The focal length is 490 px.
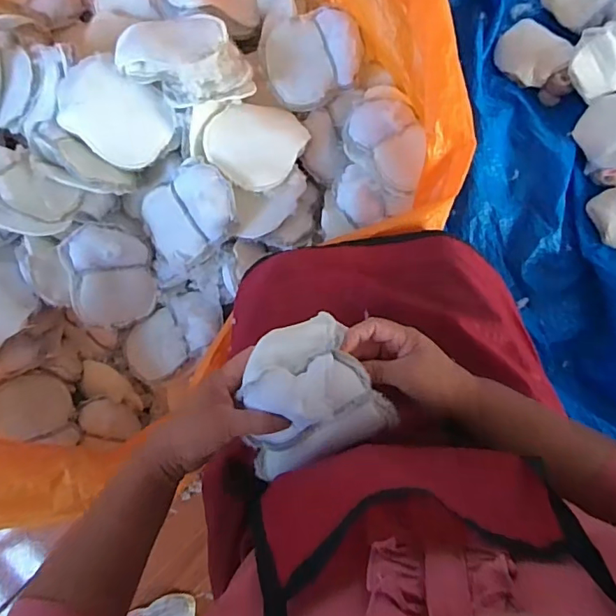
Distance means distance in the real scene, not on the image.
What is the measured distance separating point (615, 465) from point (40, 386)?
0.820 metres

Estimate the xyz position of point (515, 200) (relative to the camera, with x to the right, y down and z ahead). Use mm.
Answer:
(406, -210, 971)

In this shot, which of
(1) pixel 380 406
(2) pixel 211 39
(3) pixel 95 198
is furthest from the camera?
(3) pixel 95 198

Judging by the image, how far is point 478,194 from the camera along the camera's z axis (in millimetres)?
956

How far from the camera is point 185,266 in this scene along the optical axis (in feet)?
2.688

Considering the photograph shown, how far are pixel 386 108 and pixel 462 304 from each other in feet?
1.259

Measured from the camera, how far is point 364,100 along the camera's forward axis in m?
0.842

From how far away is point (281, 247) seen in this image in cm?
84.7

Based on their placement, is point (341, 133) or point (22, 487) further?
point (341, 133)

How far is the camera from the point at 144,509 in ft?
1.382

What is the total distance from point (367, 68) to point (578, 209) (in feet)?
1.610

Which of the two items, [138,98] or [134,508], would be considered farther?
[138,98]

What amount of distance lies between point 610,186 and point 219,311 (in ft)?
2.544

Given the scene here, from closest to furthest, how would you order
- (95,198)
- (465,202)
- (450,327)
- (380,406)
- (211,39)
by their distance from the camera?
1. (380,406)
2. (450,327)
3. (211,39)
4. (95,198)
5. (465,202)

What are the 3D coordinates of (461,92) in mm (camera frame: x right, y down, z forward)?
(212, -297, 683)

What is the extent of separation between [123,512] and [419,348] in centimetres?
29.6

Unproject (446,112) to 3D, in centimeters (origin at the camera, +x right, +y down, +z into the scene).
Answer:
(19.2, -27.1, 68.5)

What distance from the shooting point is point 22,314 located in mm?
761

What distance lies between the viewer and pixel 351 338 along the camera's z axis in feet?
1.542

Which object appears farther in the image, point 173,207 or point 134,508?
point 173,207

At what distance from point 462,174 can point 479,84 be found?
0.384m

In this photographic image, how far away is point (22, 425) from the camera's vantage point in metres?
0.808

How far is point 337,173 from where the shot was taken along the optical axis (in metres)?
0.855
